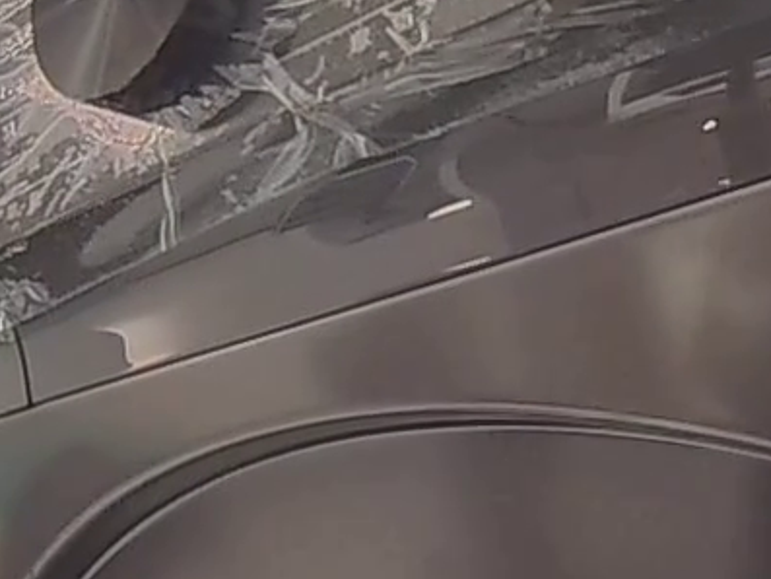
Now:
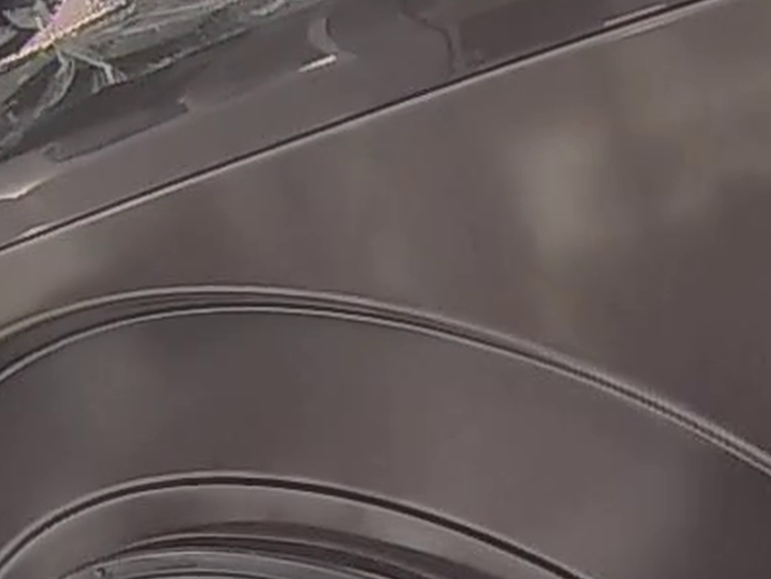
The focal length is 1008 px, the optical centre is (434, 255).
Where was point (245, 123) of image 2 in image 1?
[543, 207]
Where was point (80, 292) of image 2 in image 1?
[309, 404]
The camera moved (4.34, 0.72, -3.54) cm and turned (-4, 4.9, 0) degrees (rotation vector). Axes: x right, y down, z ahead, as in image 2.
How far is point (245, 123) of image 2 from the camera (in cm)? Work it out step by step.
In image 1: (543, 207)
Lens distortion: small
Corrected for the turn = (543, 207) rotated by (4, -4.9, 0) degrees = (457, 137)
Parallax in x = 457 - 245 = 212 px
Pixels from centre = 457 - 434 = 23 px
Depth = (focal length · move right - pixels from centre · move ahead) / parallax = (1008 · 4.34 - 23 · (-3.54)) / 212 = (4374.72 - (-81.42)) / 212 = 4456.14 / 212 = 21.0 cm
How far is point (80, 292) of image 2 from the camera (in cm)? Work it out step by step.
In image 1: (309, 404)
Lens distortion: too large to triangulate
Depth by eye ≈ 23.9 cm
